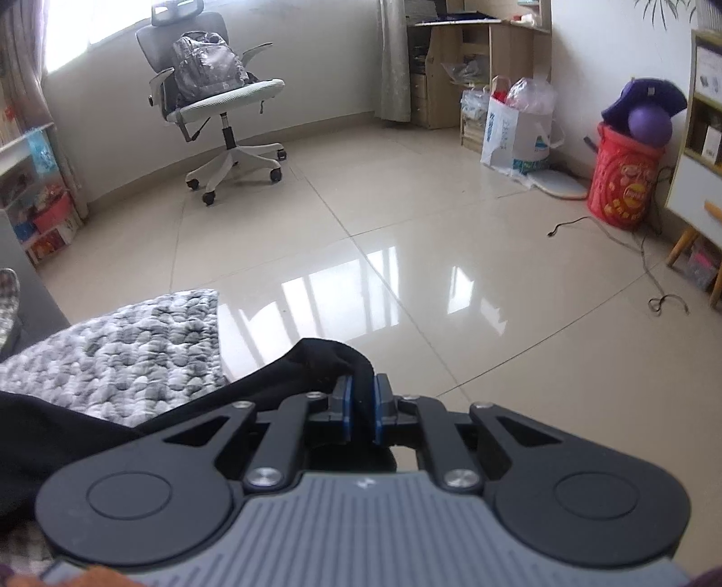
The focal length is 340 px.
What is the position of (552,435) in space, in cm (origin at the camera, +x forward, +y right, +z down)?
(6.7, 4.6, 3.2)

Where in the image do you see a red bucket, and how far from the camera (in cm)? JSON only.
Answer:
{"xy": [627, 181], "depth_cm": 81.7}

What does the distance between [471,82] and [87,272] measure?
2.105 m

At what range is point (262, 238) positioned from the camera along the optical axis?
1060 millimetres

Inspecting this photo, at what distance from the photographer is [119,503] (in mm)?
40

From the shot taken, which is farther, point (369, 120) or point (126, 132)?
point (369, 120)

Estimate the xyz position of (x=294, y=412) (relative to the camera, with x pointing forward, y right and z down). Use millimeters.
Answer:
(82, -17, 28)

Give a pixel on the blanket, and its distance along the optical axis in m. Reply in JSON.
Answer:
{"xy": [127, 352], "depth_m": 0.214}

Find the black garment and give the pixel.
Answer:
(316, 361)

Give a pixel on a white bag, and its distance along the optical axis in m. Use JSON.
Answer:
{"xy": [519, 131], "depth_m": 1.111}

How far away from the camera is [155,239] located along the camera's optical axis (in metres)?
1.172

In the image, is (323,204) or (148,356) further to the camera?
(323,204)

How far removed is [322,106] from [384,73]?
0.437m

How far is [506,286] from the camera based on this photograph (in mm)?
784

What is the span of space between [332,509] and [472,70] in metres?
2.059

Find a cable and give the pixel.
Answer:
(650, 271)

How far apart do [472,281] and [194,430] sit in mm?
813

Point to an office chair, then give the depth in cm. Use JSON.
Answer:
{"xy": [221, 100], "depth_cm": 107.1}

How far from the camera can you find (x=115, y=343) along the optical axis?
0.714 feet

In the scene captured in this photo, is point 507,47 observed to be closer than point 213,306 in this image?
No

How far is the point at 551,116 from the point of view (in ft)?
3.491

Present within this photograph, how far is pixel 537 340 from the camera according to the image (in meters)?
0.652

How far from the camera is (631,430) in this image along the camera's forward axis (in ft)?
1.501
